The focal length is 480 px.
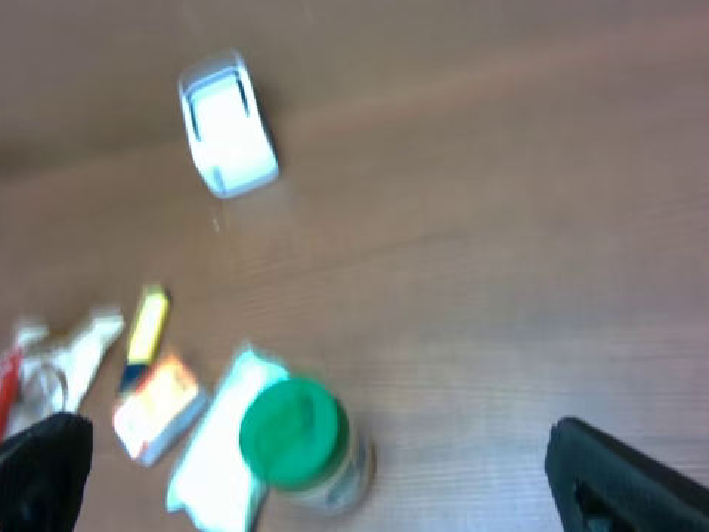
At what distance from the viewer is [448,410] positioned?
347 millimetres

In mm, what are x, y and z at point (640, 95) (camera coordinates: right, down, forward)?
(271, -163, 471)

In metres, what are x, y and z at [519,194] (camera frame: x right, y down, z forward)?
(0.148, -0.065, 0.443)

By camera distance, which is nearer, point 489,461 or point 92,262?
point 489,461

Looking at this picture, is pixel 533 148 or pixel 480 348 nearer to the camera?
pixel 480 348

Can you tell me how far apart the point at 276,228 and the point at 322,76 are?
22.8cm

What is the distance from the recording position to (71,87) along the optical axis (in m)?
0.656

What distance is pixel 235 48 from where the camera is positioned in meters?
0.586

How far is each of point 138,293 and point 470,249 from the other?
0.359 meters

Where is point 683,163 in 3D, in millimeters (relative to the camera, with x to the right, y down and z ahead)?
(271, -85, 412)

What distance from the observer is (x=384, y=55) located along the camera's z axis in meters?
0.583

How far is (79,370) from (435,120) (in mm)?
458

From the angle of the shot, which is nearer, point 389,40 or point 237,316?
point 237,316

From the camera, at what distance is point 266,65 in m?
0.604

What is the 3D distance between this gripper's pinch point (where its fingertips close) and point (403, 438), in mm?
267

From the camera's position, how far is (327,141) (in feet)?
1.903

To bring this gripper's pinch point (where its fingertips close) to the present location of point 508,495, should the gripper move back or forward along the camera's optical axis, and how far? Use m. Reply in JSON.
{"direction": "forward", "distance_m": 0.210}

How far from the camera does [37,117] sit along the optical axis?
27.88 inches

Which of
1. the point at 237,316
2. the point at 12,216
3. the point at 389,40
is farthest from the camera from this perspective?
the point at 12,216

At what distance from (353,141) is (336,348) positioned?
0.269 m

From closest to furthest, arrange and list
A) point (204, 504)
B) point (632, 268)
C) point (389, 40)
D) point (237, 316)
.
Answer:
point (204, 504) → point (632, 268) → point (237, 316) → point (389, 40)

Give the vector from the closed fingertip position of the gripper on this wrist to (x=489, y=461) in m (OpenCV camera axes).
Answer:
(0.095, 0.093, 0.224)

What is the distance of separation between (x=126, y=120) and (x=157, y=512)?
563mm

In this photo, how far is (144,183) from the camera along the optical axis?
654mm

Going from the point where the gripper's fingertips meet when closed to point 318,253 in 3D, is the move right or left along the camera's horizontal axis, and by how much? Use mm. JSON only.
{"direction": "left", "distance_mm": 30}

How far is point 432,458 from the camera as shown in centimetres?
33.0

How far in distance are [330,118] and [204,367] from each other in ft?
1.135
